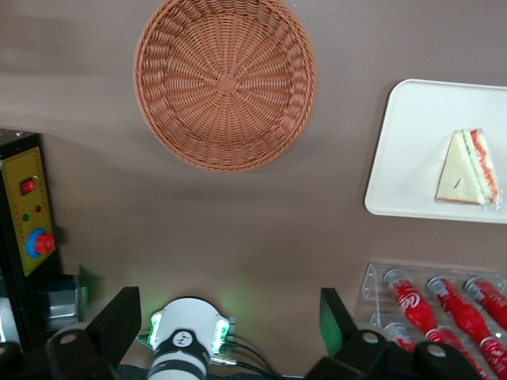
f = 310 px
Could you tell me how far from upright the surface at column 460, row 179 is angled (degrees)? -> 3°
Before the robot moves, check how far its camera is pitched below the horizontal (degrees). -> 67°
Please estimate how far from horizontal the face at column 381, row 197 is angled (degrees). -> 1°
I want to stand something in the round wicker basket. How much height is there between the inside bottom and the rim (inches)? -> 1.9 inches
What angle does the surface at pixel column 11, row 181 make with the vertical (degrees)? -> 2°
